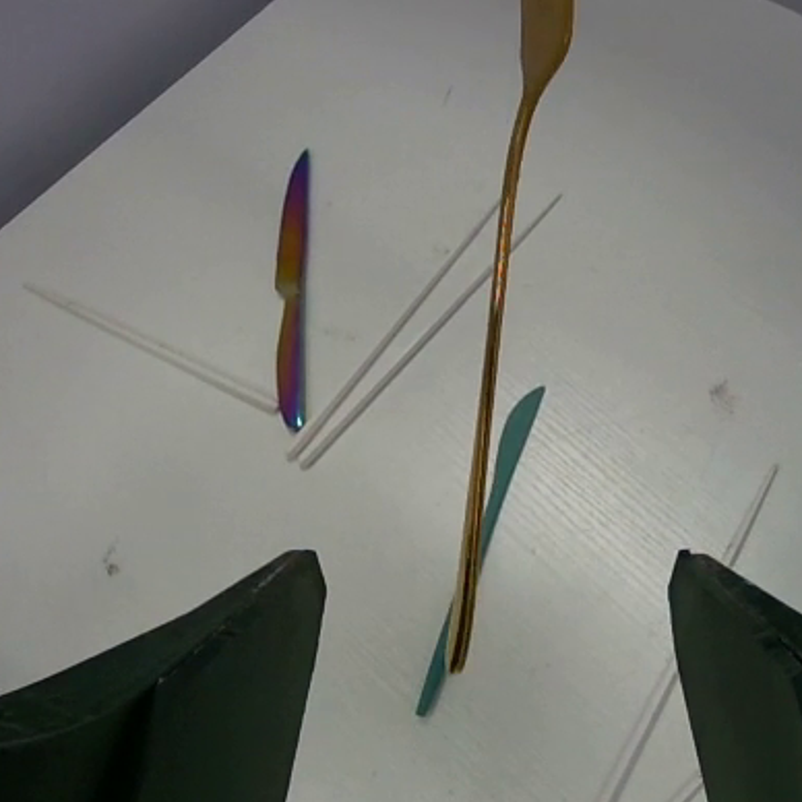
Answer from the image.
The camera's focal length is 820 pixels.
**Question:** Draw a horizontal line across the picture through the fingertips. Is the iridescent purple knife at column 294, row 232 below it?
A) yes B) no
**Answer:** B

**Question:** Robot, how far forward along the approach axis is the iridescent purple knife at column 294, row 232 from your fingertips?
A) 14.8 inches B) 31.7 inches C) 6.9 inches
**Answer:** A

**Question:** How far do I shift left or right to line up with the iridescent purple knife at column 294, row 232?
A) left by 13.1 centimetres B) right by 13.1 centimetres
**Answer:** A

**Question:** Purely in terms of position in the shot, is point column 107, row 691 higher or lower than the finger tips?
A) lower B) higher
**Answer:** A

